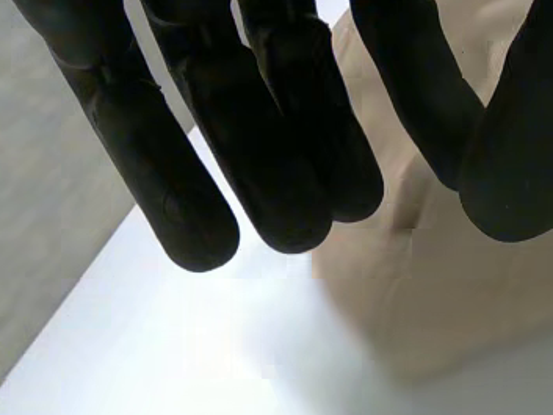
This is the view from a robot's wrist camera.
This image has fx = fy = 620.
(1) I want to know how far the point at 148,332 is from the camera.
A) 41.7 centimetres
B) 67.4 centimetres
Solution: A
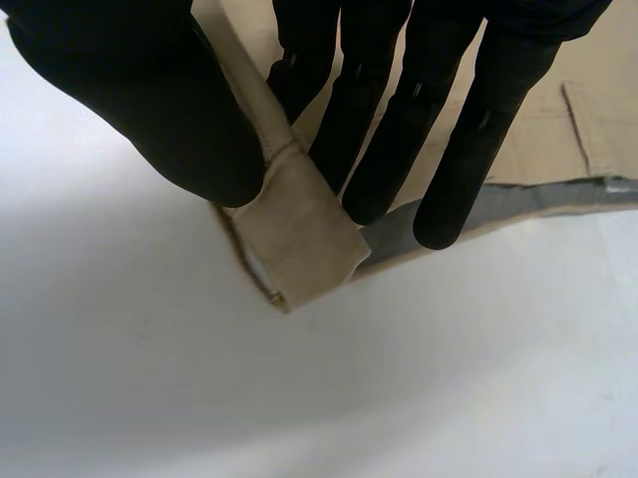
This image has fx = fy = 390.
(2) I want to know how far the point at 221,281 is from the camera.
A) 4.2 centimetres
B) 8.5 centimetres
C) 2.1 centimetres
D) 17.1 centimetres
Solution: D
